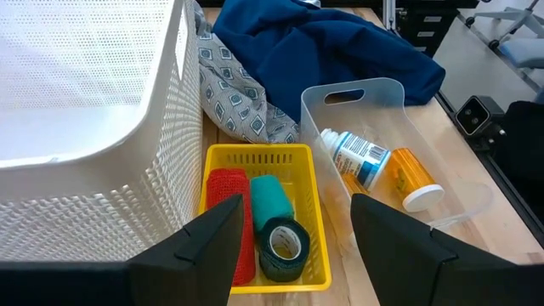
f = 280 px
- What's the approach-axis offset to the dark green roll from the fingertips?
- approximately 12 centimeters
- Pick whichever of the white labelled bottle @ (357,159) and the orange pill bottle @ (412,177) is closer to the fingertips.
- the white labelled bottle
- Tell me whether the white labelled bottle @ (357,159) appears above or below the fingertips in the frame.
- above
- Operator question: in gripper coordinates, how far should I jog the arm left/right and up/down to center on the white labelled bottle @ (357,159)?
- 9 centimeters right / 6 centimeters down
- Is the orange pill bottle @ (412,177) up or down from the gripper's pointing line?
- down
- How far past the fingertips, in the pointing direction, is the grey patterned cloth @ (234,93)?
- approximately 24 centimeters
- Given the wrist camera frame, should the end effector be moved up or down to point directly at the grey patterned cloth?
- up
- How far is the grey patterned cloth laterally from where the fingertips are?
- 6 centimeters left
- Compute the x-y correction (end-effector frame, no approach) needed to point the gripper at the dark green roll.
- 0 centimeters left / 11 centimeters down
